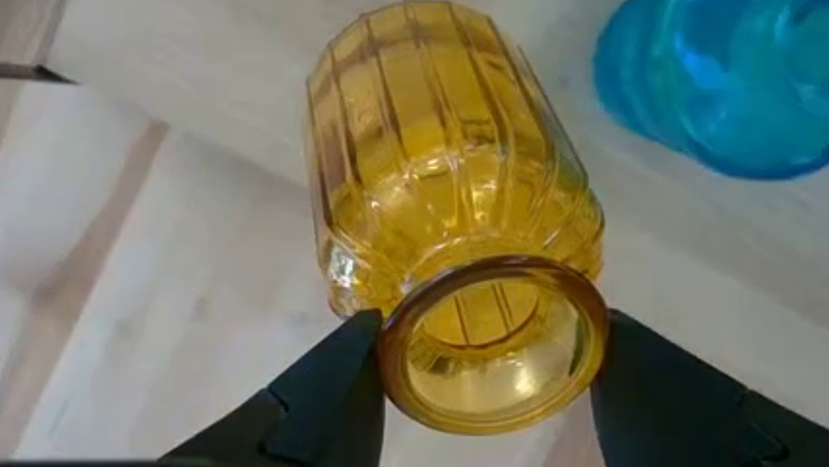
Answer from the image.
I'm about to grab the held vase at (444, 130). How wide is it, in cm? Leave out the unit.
5.2
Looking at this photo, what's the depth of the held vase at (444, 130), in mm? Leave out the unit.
110
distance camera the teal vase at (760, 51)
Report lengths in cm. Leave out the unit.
14.9
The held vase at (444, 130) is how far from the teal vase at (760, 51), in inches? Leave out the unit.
3.5
